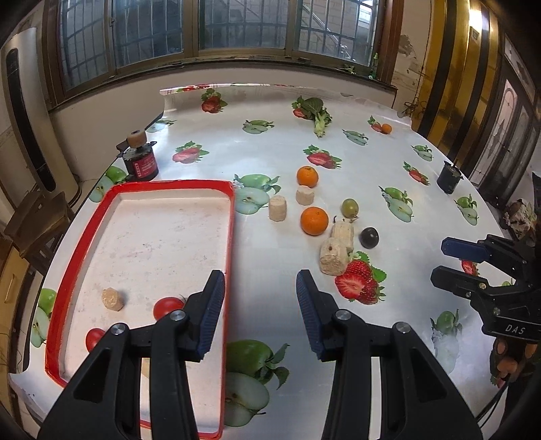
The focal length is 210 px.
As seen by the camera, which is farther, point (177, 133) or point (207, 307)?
point (177, 133)

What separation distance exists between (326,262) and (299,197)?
4.42 inches

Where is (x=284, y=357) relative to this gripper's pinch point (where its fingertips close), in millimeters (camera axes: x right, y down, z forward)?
(24, 94, 37)

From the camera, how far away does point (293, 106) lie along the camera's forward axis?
1.823ft

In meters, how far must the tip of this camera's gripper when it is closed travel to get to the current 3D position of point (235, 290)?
0.10

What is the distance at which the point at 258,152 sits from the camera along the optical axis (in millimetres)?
398

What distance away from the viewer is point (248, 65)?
39.72 inches

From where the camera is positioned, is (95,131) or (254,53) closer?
(254,53)

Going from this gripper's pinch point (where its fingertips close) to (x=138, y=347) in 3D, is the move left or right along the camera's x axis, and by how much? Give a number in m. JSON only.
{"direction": "left", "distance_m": 0.048}

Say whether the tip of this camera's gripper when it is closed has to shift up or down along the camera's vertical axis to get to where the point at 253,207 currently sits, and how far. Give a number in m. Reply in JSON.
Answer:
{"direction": "up", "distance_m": 0.055}

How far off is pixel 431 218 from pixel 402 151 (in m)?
0.28

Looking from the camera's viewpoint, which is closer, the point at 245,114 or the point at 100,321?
the point at 100,321

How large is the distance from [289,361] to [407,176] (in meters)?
0.46

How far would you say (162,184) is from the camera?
0.28 metres

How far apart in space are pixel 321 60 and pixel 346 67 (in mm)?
175

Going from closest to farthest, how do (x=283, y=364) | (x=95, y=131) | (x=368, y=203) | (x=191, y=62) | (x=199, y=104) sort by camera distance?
(x=283, y=364) < (x=368, y=203) < (x=199, y=104) < (x=191, y=62) < (x=95, y=131)

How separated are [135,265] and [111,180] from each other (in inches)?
7.73

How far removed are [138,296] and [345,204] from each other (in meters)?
0.29

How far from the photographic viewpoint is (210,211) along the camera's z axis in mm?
284

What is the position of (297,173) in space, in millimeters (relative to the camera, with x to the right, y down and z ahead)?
(65, -84, 354)

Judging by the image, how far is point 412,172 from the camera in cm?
40.7

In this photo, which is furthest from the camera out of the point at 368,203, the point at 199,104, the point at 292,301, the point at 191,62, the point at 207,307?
the point at 191,62

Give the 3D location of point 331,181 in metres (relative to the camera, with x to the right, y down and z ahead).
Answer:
(0.126, -0.072, 0.347)

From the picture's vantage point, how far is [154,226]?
0.854ft

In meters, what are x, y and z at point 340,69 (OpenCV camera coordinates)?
(0.520, -0.988, 1.008)

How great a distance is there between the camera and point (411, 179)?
38.2 centimetres

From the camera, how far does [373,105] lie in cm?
55.7
